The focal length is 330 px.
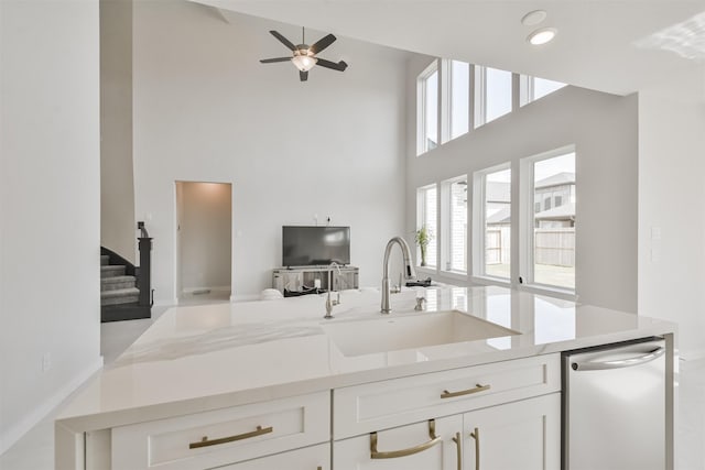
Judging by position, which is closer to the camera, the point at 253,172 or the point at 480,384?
the point at 480,384

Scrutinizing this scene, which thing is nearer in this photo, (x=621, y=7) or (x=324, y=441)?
(x=324, y=441)

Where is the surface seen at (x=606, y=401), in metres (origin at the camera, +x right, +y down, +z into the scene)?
(0.96, 0.63, 1.26)

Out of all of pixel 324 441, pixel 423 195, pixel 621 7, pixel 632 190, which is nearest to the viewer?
pixel 324 441

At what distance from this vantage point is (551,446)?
3.84 feet

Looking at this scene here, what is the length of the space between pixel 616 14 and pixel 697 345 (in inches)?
131

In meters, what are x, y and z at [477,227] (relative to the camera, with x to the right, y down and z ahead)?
(1.99, -0.12, 5.30)

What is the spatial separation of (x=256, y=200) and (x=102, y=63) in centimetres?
362

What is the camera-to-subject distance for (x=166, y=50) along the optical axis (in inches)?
245

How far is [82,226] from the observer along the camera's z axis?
2.85 meters

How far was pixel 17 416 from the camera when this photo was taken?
2.04 meters

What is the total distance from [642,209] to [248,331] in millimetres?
3535

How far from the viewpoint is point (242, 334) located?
4.05 ft

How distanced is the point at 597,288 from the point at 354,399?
350 cm

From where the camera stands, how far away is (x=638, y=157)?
9.82 ft

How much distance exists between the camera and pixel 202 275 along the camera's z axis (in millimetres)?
7516

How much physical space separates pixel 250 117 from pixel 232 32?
1692 millimetres

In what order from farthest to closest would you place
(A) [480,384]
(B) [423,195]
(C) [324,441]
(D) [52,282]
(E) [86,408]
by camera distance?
(B) [423,195] > (D) [52,282] > (A) [480,384] > (C) [324,441] > (E) [86,408]

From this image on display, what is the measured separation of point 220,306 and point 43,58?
2.29 metres

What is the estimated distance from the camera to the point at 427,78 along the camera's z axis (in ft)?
23.8

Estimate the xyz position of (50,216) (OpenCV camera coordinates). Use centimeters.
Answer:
(-218, -14, 240)

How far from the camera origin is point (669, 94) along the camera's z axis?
3.00m

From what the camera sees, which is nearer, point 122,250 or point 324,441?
point 324,441
